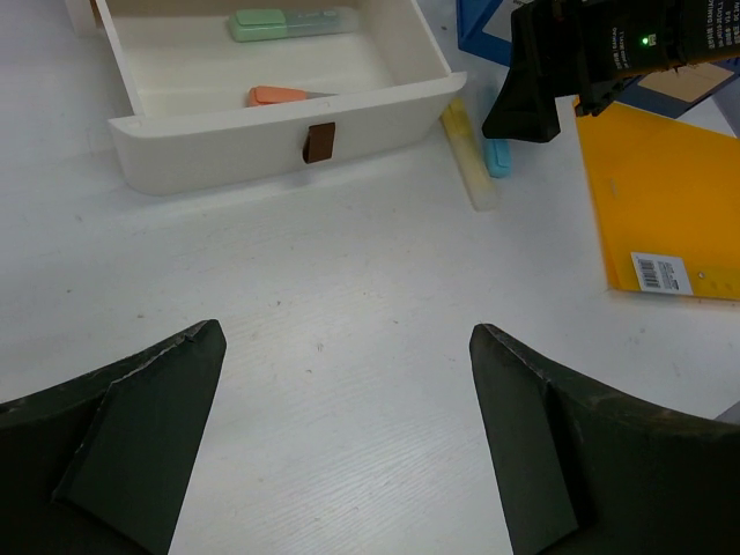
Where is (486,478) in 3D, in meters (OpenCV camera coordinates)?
(0.097, 0.153, 0.351)

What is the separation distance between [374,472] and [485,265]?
0.203m

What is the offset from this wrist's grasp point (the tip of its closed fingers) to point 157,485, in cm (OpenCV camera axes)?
(-4.3, 3.1, -4.4)

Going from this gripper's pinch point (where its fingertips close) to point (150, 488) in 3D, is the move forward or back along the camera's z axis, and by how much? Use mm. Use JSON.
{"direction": "back", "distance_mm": 47}

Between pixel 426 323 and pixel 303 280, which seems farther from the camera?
pixel 426 323

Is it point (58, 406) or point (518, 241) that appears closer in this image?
point (58, 406)

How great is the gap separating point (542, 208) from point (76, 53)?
430mm

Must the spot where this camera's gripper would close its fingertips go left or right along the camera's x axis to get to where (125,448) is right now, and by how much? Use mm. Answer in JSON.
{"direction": "left", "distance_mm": 43}

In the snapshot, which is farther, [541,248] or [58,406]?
[541,248]

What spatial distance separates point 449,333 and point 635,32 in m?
0.253

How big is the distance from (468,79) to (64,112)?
375 mm

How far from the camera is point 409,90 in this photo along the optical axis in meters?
0.345

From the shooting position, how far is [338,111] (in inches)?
12.51

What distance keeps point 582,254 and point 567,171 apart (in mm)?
96

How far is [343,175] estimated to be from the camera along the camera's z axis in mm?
393

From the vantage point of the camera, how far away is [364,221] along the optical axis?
385mm

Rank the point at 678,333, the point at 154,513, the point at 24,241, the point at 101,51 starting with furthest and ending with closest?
the point at 678,333
the point at 101,51
the point at 24,241
the point at 154,513

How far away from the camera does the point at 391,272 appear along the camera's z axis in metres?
0.379

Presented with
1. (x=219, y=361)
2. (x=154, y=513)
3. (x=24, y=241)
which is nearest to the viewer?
(x=154, y=513)

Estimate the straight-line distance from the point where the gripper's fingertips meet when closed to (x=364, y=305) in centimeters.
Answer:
21.3

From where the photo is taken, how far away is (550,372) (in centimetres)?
9.8

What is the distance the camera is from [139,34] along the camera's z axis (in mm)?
356

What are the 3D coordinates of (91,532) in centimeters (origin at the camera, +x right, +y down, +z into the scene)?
(-4.9, 4.6, 8.2)

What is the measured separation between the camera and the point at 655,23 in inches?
11.76

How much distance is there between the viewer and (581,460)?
0.075 meters

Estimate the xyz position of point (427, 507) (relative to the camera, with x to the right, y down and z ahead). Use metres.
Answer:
(0.048, 0.165, 0.330)

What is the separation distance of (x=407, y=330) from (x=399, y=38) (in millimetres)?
258
